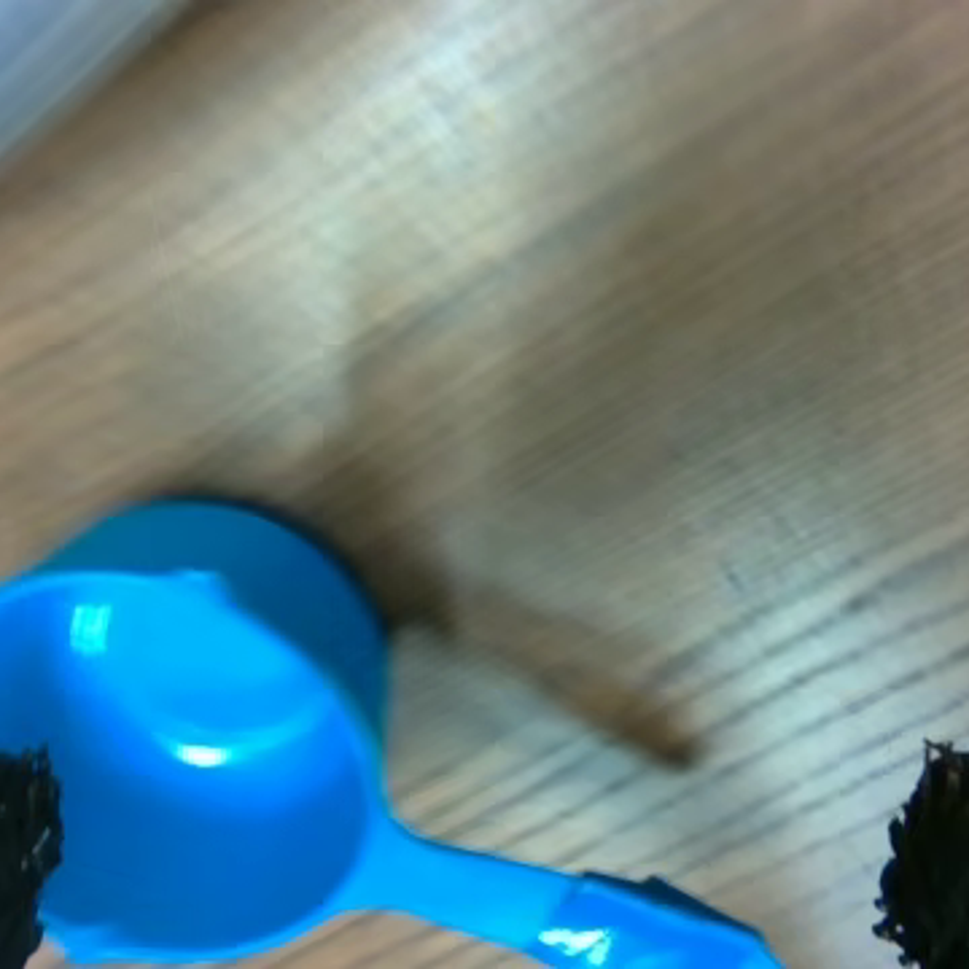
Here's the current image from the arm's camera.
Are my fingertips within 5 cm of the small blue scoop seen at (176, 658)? No.
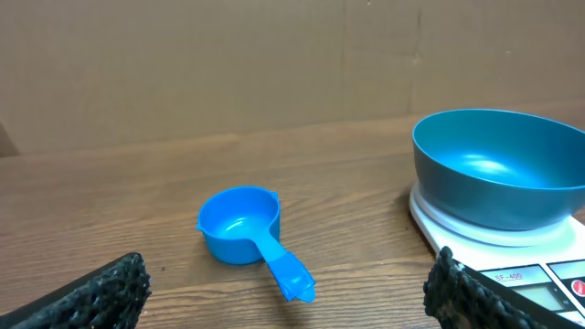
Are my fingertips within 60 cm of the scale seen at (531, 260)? Yes.
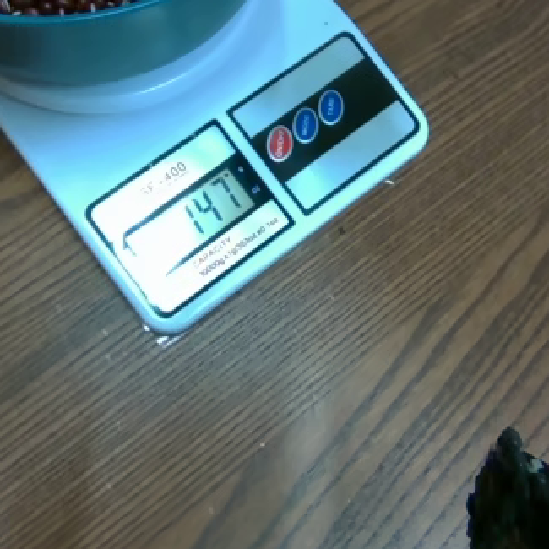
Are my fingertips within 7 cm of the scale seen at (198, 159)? No.
